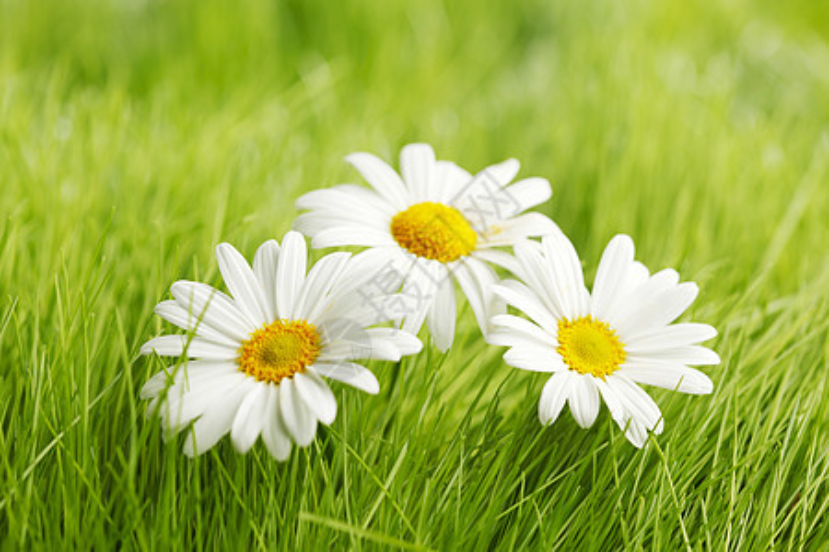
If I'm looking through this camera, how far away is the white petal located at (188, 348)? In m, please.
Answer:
0.208
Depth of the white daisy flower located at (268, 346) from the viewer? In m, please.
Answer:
0.207
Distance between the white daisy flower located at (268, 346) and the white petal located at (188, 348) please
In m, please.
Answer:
0.014
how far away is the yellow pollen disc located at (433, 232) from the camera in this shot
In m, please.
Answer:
0.231
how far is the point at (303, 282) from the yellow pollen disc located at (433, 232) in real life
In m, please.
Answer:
0.029
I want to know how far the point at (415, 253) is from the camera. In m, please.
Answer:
0.229
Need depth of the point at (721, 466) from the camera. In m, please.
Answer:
0.235
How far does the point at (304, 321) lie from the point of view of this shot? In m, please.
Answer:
0.213
